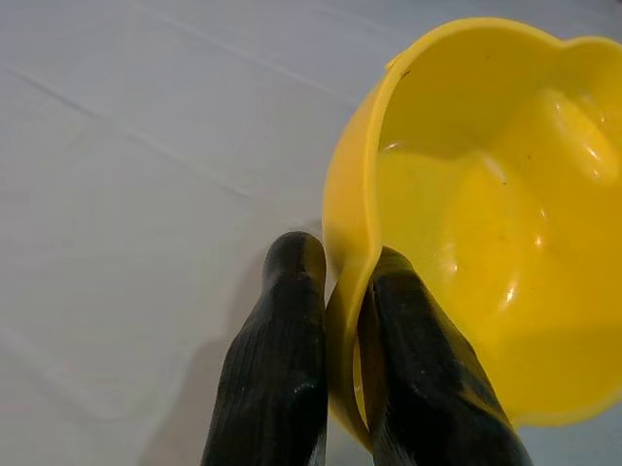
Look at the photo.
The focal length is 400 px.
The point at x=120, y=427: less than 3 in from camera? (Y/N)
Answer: N
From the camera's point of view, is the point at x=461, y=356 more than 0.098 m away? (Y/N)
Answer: N
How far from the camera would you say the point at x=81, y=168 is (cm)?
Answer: 20.1 cm
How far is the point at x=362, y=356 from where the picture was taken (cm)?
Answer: 7.5 cm
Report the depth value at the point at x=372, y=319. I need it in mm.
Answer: 70 mm
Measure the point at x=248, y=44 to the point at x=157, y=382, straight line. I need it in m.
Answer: 0.238 m
